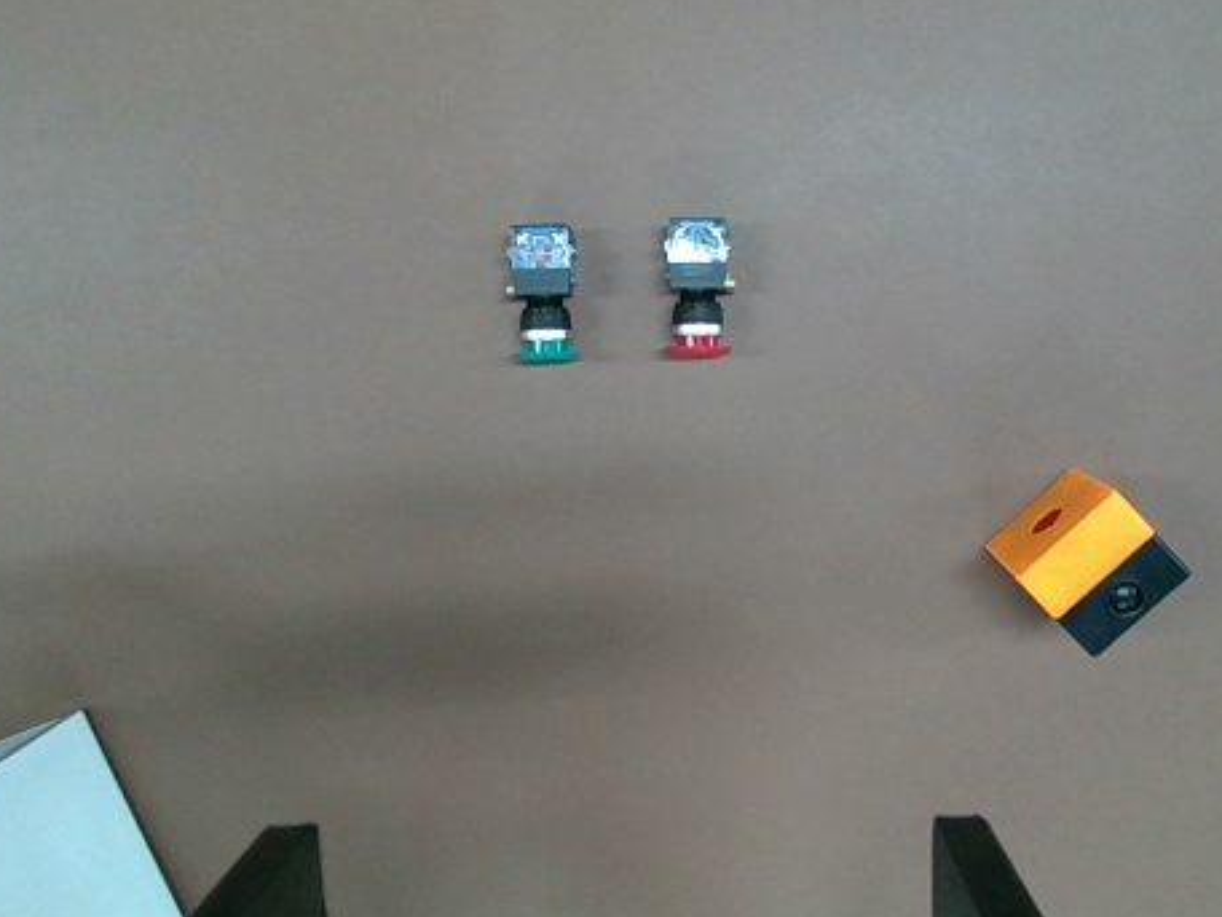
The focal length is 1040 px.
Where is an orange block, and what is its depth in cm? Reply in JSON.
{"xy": [1081, 529], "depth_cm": 55.9}
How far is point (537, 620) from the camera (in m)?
0.658
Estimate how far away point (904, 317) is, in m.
0.618
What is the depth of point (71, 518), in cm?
65.6
